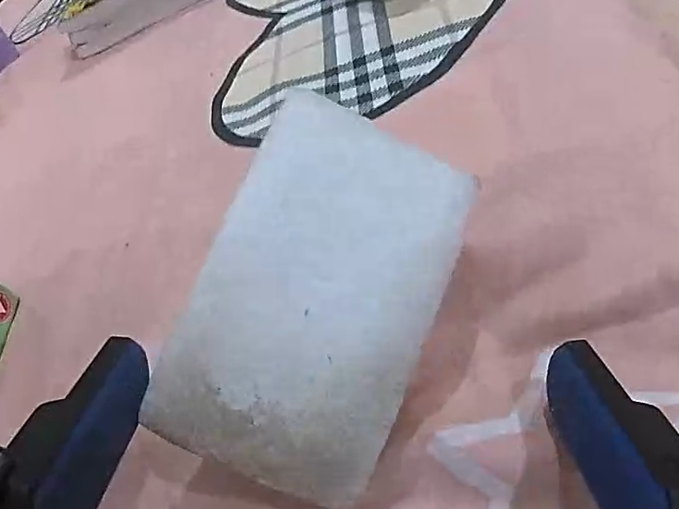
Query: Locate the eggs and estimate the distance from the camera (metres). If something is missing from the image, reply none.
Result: none
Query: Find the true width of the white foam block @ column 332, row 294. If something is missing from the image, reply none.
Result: 0.049 m
